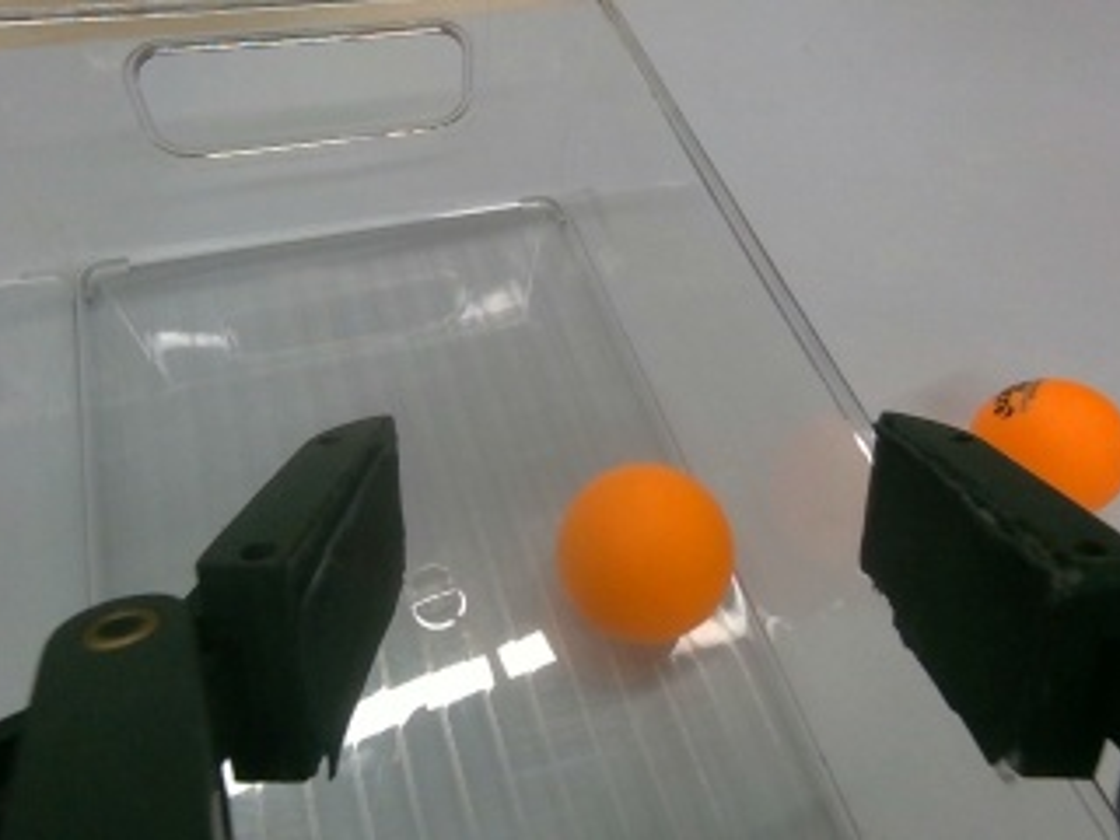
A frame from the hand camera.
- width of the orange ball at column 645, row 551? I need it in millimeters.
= 38
